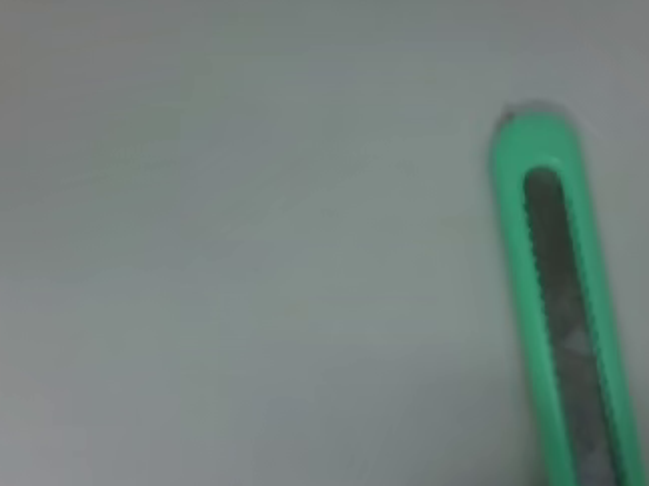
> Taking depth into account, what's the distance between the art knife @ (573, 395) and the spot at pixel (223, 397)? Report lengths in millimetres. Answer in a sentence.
From the art knife @ (573, 395) to the spot at pixel (223, 397) it is 57 mm.
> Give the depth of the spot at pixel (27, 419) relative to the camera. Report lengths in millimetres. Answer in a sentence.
From where the picture was taken, the spot at pixel (27, 419) is about 198 mm away.
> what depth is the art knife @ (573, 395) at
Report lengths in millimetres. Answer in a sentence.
The art knife @ (573, 395) lies at roughly 194 mm from the camera.
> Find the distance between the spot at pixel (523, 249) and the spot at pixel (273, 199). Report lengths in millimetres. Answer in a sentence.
The actual distance between the spot at pixel (523, 249) and the spot at pixel (273, 199) is close to 43 mm.
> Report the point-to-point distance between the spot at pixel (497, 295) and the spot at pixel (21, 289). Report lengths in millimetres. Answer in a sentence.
As the crow flies, the spot at pixel (497, 295) to the spot at pixel (21, 289) is 79 mm.
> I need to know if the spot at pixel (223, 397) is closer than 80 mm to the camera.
no
